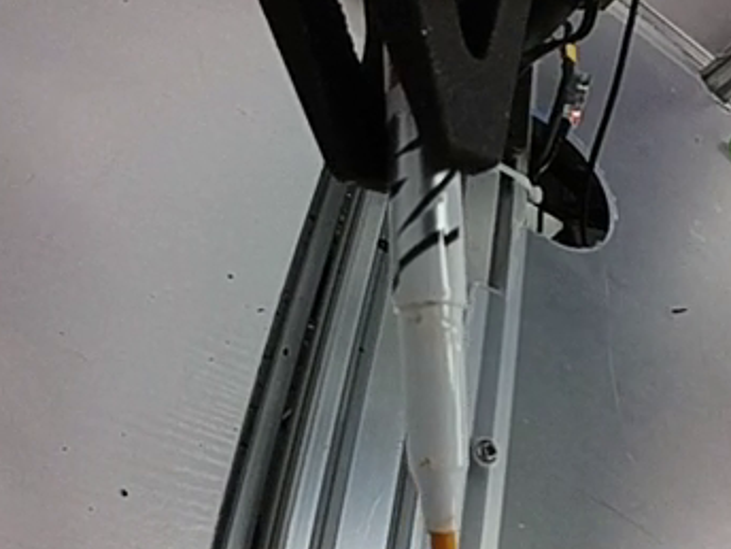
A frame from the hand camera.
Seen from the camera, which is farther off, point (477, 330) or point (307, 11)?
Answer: point (477, 330)
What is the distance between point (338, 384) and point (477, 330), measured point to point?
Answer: ~7.6 centimeters
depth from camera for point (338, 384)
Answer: ~28.3 centimeters
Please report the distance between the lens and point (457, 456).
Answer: ~8.8 centimeters
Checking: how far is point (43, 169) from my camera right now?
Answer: ~27.9 centimeters
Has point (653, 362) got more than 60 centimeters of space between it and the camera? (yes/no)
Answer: no
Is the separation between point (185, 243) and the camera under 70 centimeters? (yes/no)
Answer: yes
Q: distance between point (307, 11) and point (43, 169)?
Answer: ~22.2 centimeters
